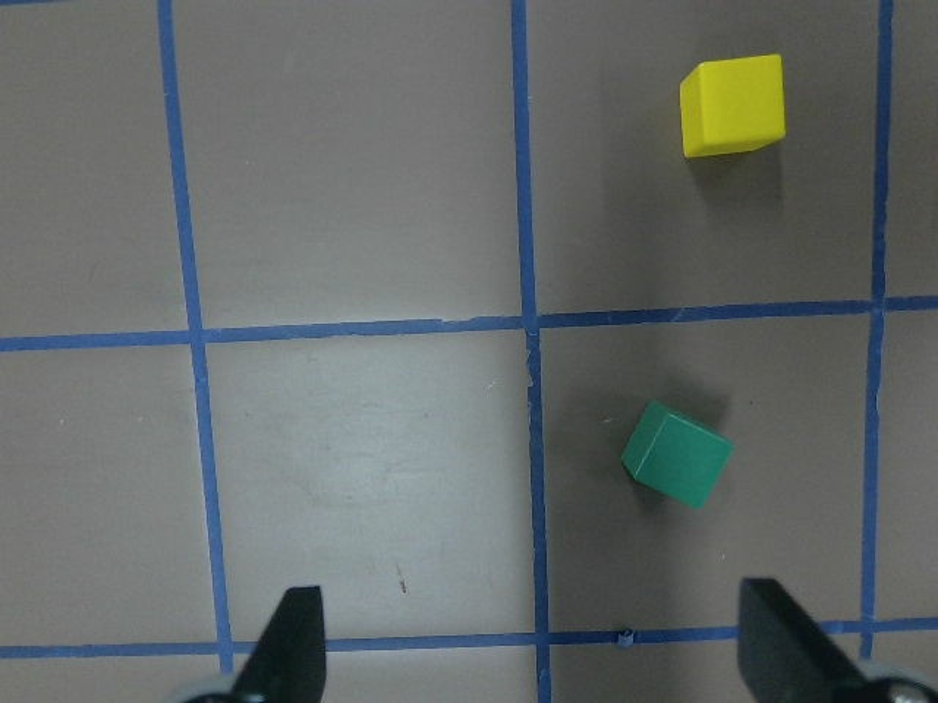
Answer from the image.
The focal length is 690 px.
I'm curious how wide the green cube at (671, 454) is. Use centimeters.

6.5 cm

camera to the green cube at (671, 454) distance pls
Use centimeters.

44.3 cm

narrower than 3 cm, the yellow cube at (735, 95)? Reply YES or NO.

NO

